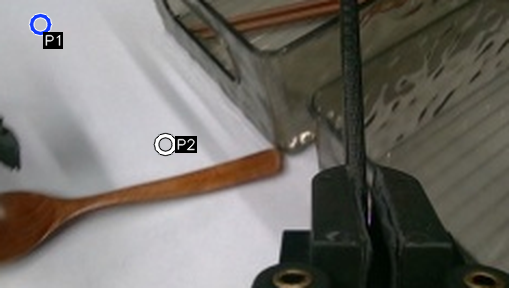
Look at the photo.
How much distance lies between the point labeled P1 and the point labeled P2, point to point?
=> ~16.1 cm.
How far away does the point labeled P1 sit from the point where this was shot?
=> ~36.9 cm.
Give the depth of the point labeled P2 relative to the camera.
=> ~28.2 cm.
